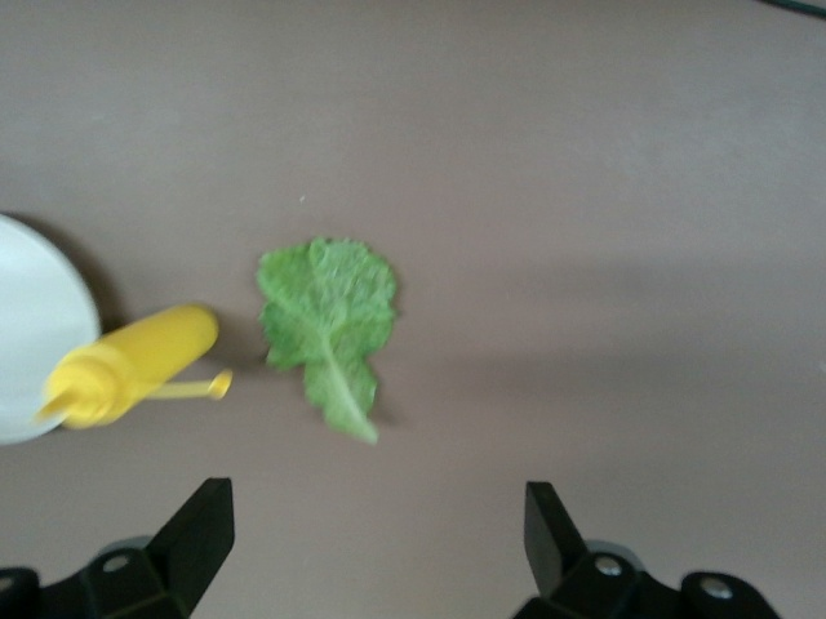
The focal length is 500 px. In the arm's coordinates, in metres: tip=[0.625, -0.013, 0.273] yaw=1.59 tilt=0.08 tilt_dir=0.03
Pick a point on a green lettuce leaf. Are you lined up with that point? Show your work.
Green lettuce leaf: at (328, 290)
Spot straight below the gripper: (399, 317)
Offset right in the picture ≈ -0.057 m
Offset up in the picture ≈ 0.027 m
Picture right, in the arm's axes = (cos(yaw), sin(yaw)) = (cos(1.59), sin(1.59)) = (-0.019, 1.000)
Picture up, in the arm's axes = (-sin(yaw), cos(yaw)) = (-1.000, -0.019)
Move = offset right × picture right + offset up × picture up = -0.057 × (-0.019, 1.000) + 0.027 × (-1.000, -0.019) = (-0.026, -0.058) m
Goal = tip + move = (0.625, -0.013) + (-0.026, -0.058) = (0.599, -0.071) m
Length of the move = √((-0.026)² + (-0.058)²) = 0.064 m
Lined up (within 0.02 m)? 0.064 ≥ 0.02, so no
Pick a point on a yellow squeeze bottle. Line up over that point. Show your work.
Yellow squeeze bottle: at (105, 377)
Spot straight below the gripper: (399, 317)
Offset right in the picture ≈ -0.166 m
Offset up in the picture ≈ -0.001 m
Picture right, in the arm's axes = (cos(yaw), sin(yaw)) = (cos(1.59), sin(1.59)) = (-0.019, 1.000)
Picture up, in the arm's axes = (-sin(yaw), cos(yaw)) = (-1.000, -0.019)
Move = offset right × picture right + offset up × picture up = -0.166 × (-0.019, 1.000) + (-0.001) × (-1.000, -0.019) = (0.004, -0.166) m
Goal = tip + move = (0.625, -0.013) + (0.004, -0.166) = (0.629, -0.179) m
Length of the move = √(0.004² + (-0.166)²) = 0.166 m
Lined up to begin with (within 0.02 m)? 0.166 ≥ 0.02, so no
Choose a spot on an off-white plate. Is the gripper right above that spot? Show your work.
Off-white plate: at (47, 306)
Spot straight below the gripper: (399, 317)
Offset right in the picture ≈ -0.298 m
Offset up in the picture ≈ 0.016 m
Picture right, in the arm's axes = (cos(yaw), sin(yaw)) = (cos(1.59), sin(1.59)) = (-0.019, 1.000)
Picture up, in the arm's axes = (-sin(yaw), cos(yaw)) = (-1.000, -0.019)
Move = offset right × picture right + offset up × picture up = -0.298 × (-0.019, 1.000) + 0.016 × (-1.000, -0.019) = (-0.010, -0.298) m
Goal = tip + move = (0.625, -0.013) + (-0.010, -0.298) = (0.615, -0.311) m
Length of the move = √((-0.010)² + (-0.298)²) = 0.298 m
Lined up (within 0.02 m)? 0.298 ≥ 0.02, so no
